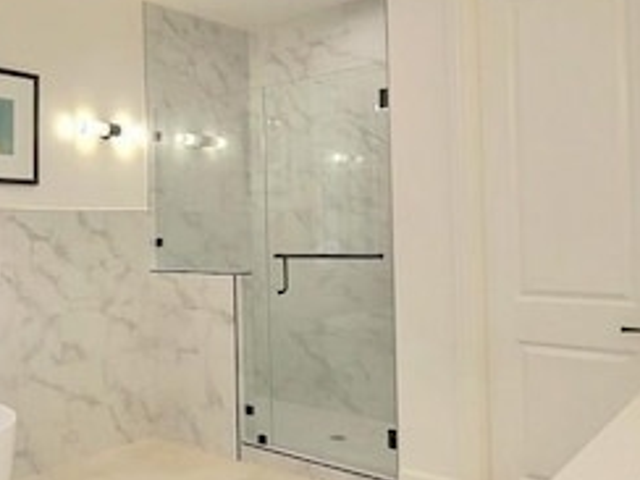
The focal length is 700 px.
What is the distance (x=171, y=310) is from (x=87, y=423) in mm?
838

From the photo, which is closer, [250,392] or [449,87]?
[449,87]

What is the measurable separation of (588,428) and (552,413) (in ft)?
0.43

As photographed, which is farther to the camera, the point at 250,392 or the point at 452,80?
the point at 250,392

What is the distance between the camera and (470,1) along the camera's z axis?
3.15m

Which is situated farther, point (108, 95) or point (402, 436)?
point (108, 95)

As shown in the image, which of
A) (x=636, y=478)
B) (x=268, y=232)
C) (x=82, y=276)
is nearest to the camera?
(x=636, y=478)

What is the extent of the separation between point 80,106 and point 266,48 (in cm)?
167

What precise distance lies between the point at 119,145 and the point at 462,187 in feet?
6.58

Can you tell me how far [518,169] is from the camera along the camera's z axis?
10.2 feet

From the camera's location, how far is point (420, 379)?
3249 mm

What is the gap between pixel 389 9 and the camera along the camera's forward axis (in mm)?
3282

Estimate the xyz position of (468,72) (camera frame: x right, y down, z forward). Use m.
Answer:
(0.58, -0.70, 3.12)

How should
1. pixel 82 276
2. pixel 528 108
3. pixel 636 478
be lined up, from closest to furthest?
pixel 636 478 → pixel 528 108 → pixel 82 276

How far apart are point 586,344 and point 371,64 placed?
2069mm

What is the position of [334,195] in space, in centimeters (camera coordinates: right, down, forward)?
(5, -28, 439)

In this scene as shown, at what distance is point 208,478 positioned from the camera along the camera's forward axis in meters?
3.61

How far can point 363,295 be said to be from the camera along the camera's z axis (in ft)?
13.4

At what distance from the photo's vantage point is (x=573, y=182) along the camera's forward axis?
3019mm

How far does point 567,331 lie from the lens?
304 centimetres

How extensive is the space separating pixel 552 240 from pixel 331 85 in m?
1.86

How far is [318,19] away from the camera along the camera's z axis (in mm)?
4750

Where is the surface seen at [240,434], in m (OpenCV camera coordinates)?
(-0.48, 1.09, 3.97)
